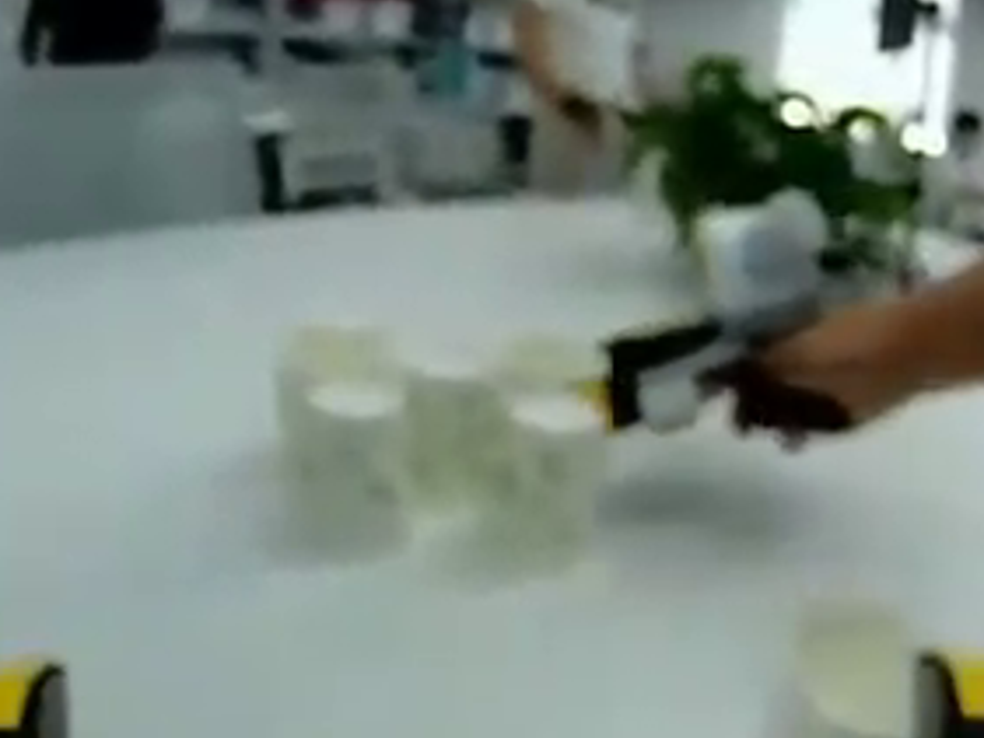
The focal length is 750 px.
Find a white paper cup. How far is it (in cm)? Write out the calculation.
Position in the image: (344, 487)
Endpoints: (350, 382), (350, 554)
Size in the image = 554 - 382 = 172 px
Actual size ≈ 9.4 cm
Distance from the camera = focal length · actual size / size in the image = 750 · 9.4 / 172 = 41.0 cm
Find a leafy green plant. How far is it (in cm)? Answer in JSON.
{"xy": [726, 141], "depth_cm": 80.4}
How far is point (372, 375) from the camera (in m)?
0.432
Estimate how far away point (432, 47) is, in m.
5.491
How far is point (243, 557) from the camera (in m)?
0.378
